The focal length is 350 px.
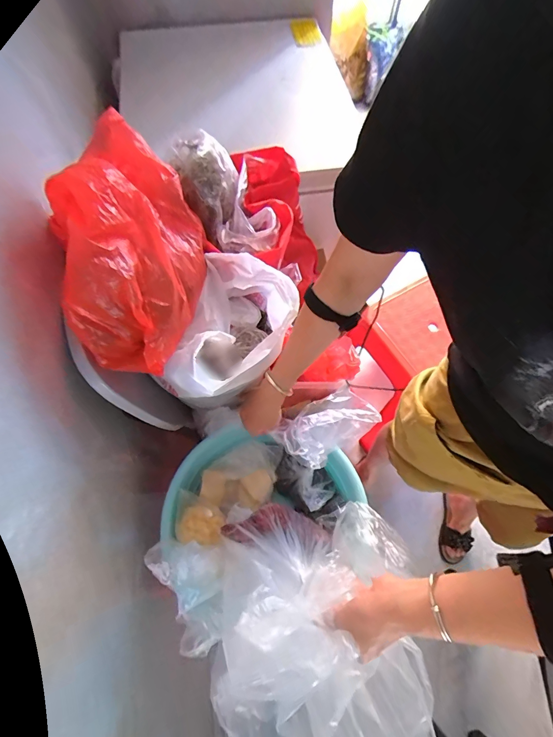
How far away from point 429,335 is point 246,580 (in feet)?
2.365

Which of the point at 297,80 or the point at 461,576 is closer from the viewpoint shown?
the point at 461,576

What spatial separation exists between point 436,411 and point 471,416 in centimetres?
4.8

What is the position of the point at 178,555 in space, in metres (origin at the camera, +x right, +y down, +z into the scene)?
(-0.157, 0.297, 0.550)

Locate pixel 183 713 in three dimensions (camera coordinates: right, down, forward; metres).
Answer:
(-0.305, 1.138, 1.140)

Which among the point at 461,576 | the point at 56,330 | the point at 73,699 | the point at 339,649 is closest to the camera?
the point at 461,576

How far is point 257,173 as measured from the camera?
628 millimetres

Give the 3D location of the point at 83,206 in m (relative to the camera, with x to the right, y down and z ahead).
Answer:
(-0.210, -0.176, 0.376)

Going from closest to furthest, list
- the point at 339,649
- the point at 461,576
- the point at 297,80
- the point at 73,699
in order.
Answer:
the point at 461,576 → the point at 339,649 → the point at 297,80 → the point at 73,699

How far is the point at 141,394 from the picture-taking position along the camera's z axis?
60.9 cm

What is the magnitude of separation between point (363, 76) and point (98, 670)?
2.859 m

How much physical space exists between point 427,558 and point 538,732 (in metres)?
0.442

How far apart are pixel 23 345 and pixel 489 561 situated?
4.558 feet

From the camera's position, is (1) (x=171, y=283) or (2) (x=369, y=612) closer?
(2) (x=369, y=612)

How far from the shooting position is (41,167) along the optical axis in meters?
0.775

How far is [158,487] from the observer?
0.956 meters

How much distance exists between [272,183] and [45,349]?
48.2 centimetres

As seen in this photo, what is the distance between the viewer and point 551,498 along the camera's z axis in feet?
1.132

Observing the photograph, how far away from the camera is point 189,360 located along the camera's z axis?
0.471 meters

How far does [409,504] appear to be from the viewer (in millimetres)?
1196

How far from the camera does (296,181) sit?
64.9cm

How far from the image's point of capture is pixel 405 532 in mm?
1171

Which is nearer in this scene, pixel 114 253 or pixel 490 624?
pixel 490 624
